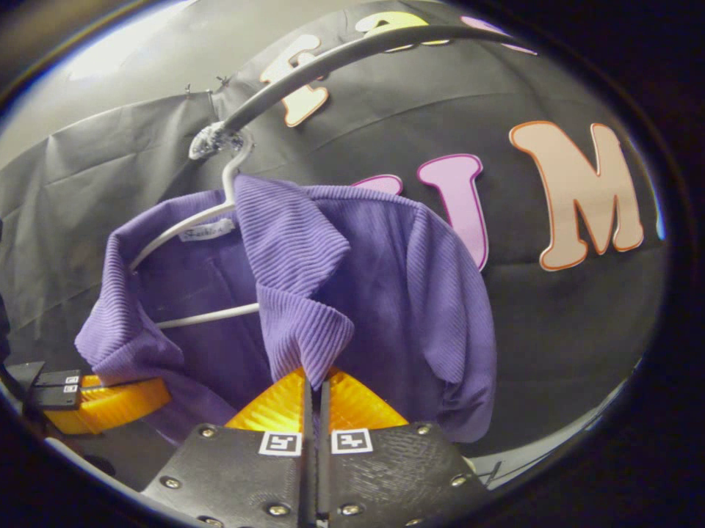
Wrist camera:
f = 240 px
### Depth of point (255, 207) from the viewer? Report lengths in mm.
It's about 132 mm away.

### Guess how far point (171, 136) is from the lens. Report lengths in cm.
Estimated at 47.7 cm.

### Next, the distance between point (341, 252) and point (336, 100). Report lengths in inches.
Roughly 20.9 in.

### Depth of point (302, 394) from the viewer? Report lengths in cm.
I'd estimate 9.5 cm.

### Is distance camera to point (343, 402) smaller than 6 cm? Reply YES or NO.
NO

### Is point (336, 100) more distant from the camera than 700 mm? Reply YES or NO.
NO

